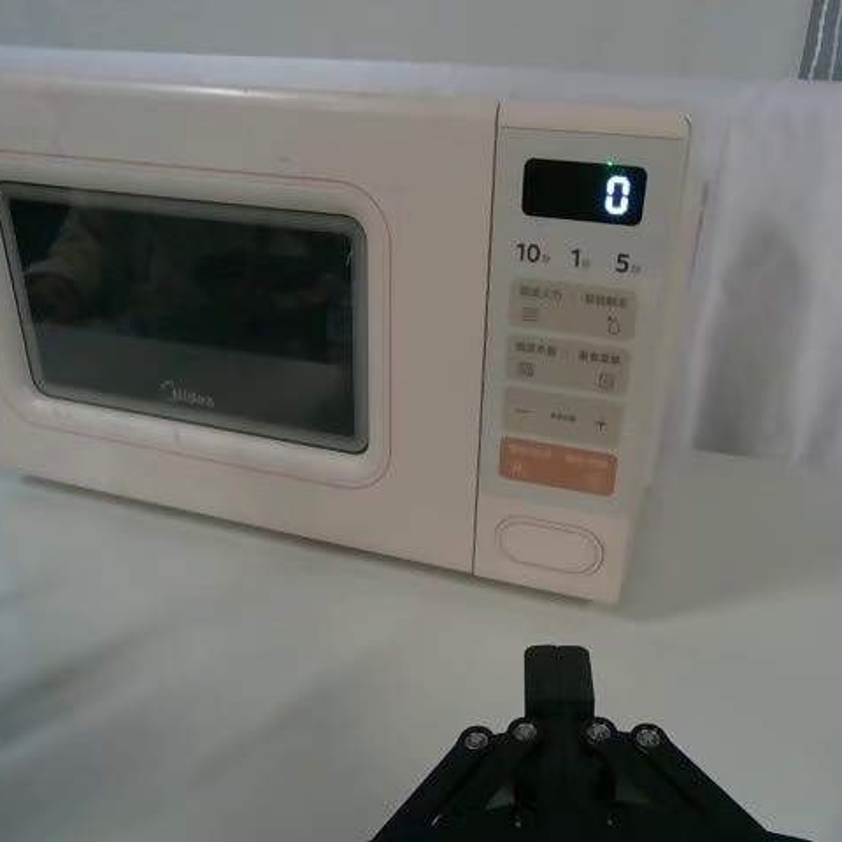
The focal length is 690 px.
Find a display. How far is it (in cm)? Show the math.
Position in the image: (579, 192)
Opposite edges: (523, 185), (644, 196)
Size in the image = √((644 - 523)² + (196 - 185)²) = 121 px
Actual size ≈ 5.2 cm
Distance = focal length · actual size / size in the image = 690 · 5.2 / 121 = 29.7 cm
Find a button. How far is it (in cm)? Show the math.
Position in the image: (548, 544)
Opposite edges: (497, 535), (602, 556)
Size in the image = √((602 - 497)² + (556 - 535)²) = 107 px
Actual size ≈ 5.6 cm
Distance = focal length · actual size / size in the image = 690 · 5.6 / 107 = 36.1 cm
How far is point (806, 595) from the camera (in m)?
0.411
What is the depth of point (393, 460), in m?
0.366
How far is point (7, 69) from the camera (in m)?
0.341
